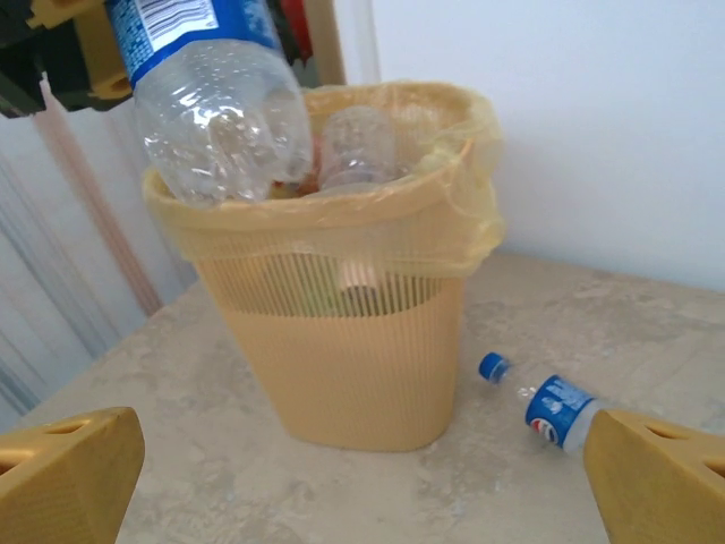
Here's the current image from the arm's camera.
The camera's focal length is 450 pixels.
length of the blue label seen at x=560, y=401: 0.055 metres.
distance the blue label seen at x=560, y=401 to the blue-labelled bottle seen at x=222, y=118: 0.383 metres.
farther object (the bin | the blue label seen at x=560, y=401): The blue label.
camera-to-blue-labelled bottle seen at x=222, y=118 distance: 0.151 metres.
